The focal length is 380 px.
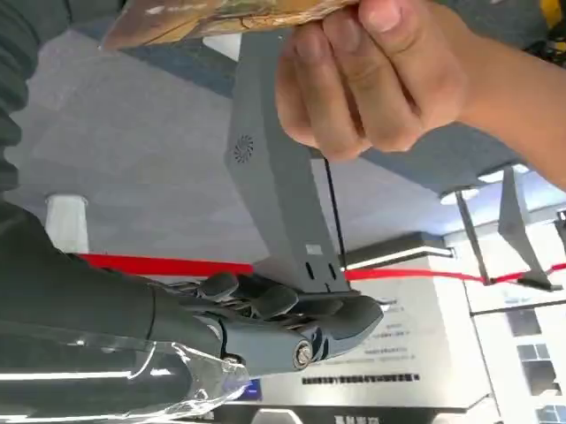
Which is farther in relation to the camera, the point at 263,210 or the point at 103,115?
the point at 103,115

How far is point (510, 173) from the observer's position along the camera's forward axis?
3024mm

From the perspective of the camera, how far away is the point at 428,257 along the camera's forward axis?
15.929 ft

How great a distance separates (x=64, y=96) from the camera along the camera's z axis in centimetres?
157.8

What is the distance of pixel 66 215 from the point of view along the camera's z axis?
234.1cm

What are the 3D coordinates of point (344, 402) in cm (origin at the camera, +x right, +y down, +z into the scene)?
(76.4, 238.6, 477.1)

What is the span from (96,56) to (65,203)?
1.302 metres

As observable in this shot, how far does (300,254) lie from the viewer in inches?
39.47

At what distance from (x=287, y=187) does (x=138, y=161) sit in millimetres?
1402

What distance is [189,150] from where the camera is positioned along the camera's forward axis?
216.8 centimetres

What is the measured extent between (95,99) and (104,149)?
0.443 meters

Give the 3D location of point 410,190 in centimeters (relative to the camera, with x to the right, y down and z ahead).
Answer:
(111.9, -19.0, 339.8)

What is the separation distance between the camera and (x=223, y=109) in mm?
1843

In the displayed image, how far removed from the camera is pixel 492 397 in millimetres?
4442

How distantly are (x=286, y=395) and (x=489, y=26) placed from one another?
4.899m

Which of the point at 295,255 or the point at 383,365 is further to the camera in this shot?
the point at 383,365
